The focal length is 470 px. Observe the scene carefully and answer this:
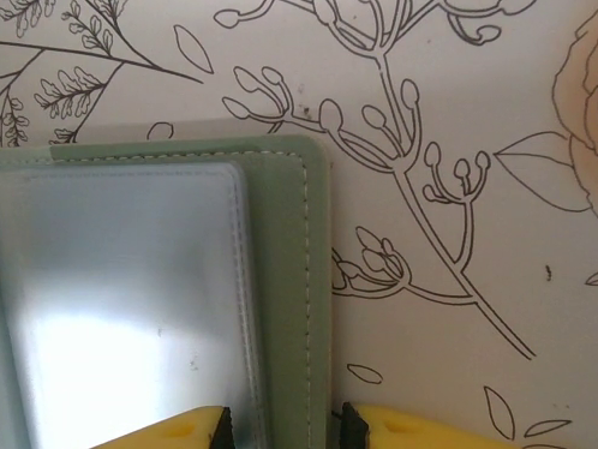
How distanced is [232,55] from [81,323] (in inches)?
2.55

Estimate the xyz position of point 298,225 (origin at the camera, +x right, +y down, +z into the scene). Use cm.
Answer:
(0.0, 0.0, 8.5)

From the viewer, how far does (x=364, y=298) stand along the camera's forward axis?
0.283 feet

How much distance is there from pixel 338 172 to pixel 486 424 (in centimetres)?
5.2

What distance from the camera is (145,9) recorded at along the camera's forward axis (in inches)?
3.56

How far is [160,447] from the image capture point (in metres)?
0.070

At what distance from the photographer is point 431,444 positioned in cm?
7.1

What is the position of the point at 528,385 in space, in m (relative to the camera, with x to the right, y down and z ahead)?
(0.039, 0.028, 0.080)

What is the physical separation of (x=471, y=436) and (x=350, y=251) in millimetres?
36

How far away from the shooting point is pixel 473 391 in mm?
83

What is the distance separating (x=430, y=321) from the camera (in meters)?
0.083

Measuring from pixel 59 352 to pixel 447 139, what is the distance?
9.3cm

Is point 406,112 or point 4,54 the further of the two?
point 4,54

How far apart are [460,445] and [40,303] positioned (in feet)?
0.297

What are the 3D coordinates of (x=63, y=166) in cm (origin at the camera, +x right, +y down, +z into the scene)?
(-5.0, -1.2, 9.7)

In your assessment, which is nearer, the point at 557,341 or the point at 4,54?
the point at 557,341

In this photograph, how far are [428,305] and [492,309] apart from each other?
0.011 meters

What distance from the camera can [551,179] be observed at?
74 mm

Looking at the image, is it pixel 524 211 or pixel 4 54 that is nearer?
pixel 524 211

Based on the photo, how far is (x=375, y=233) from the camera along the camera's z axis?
8.4 cm

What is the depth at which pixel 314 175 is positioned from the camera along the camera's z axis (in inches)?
3.32
